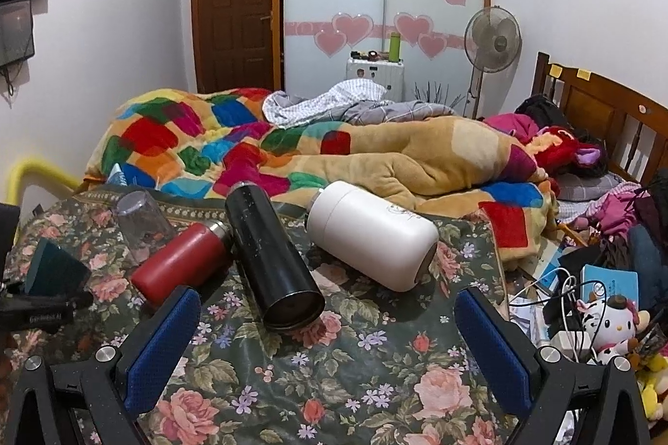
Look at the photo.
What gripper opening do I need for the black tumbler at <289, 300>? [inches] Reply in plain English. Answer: The width across the black tumbler at <289, 300> works out to 2.2 in.
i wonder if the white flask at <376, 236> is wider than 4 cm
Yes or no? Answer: yes
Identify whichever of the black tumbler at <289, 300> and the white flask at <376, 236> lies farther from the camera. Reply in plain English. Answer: Out of the black tumbler at <289, 300> and the white flask at <376, 236>, the one further from the camera is the white flask.
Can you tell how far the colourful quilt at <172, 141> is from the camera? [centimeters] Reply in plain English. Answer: Along the camera's viewing axis, the colourful quilt at <172, 141> is 74.3 cm out.
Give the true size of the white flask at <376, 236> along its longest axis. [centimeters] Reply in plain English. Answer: At its longest, the white flask at <376, 236> measures roughly 13.9 cm.
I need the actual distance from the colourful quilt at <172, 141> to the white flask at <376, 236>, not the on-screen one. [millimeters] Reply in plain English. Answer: In the real scene, the colourful quilt at <172, 141> and the white flask at <376, 236> are separated by 684 mm, point to point.
